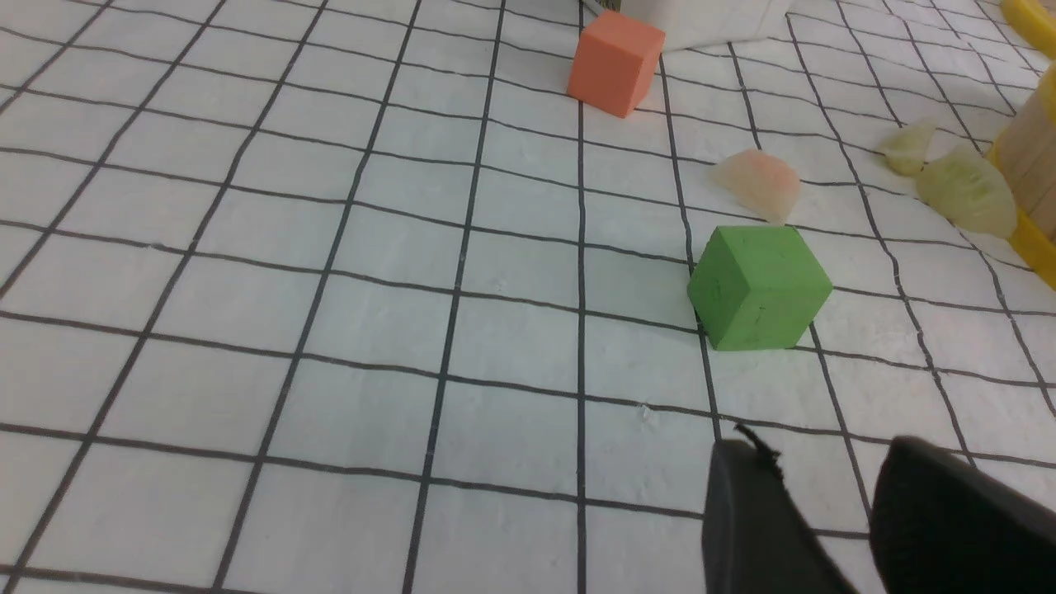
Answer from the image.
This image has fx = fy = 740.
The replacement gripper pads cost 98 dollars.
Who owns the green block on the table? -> I can't tell who owns the green block from the photo.
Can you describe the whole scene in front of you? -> I see a white surface with a dark grid pattern, with a green block and an orange-red block resting on it. A pinkish dumpling-shaped item and two pale yellow-green pieces lie toward the right, near a yellow-edged object at the edge of view. A white object is partly visible at the top, and my dark gripper fingers are at the lower right.
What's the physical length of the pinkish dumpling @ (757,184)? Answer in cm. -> ~4.2 cm
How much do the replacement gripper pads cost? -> The replacement gripper pads cost 98 dollars.
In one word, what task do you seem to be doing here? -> Sorting
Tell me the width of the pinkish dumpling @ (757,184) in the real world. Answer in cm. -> ~2.8 cm
